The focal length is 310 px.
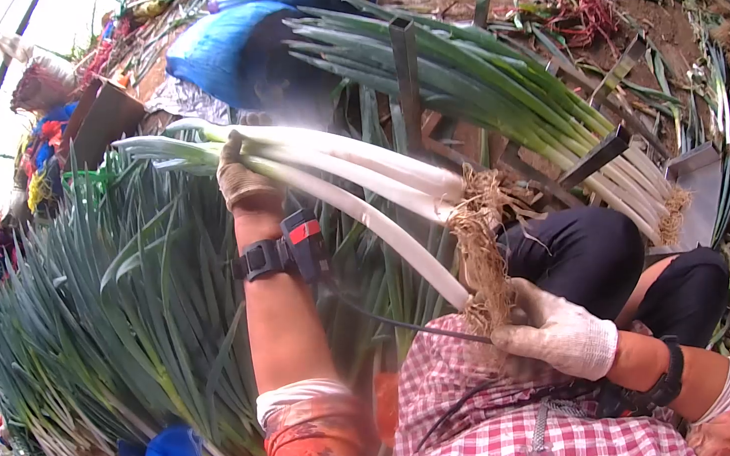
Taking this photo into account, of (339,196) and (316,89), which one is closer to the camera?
(339,196)

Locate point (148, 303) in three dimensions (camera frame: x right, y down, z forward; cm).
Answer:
(-41.3, 13.0, 46.2)

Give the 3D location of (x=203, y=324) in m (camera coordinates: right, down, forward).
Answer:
(-0.343, 0.194, 0.559)

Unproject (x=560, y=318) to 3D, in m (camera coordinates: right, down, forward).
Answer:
(0.157, 0.070, 0.203)

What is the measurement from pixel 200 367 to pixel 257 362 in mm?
444

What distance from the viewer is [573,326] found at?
192 millimetres

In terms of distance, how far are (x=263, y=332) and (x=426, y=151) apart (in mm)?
564

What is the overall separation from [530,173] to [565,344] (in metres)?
0.381

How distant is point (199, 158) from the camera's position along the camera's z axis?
376 mm

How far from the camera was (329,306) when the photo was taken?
2.108 ft

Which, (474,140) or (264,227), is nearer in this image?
(264,227)

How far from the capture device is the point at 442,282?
10.17 inches

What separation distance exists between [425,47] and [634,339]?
0.528m

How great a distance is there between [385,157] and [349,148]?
0.112ft

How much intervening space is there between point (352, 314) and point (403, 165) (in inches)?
19.72

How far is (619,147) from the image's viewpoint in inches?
11.24

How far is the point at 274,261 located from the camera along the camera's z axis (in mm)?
291

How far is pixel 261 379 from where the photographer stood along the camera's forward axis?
24.8cm

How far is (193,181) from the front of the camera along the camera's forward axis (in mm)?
623

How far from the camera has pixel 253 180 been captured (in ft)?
1.049
